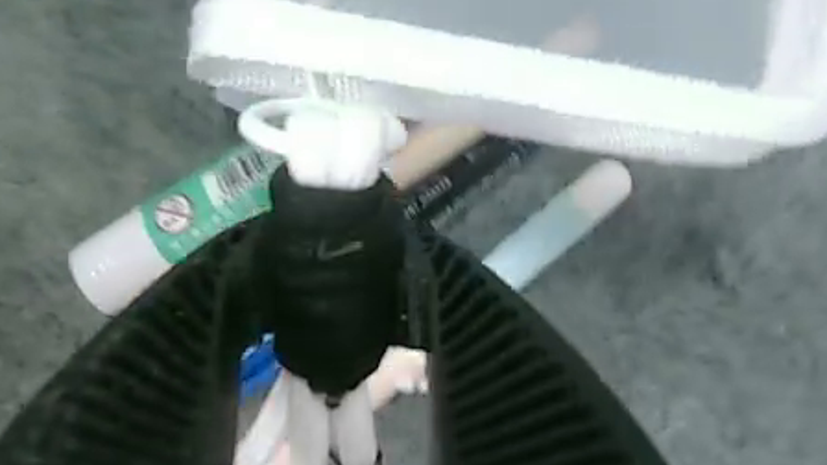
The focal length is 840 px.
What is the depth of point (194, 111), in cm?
20.6
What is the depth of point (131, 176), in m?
0.208
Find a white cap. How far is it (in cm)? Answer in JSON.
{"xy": [117, 264], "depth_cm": 19.7}
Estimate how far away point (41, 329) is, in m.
0.213
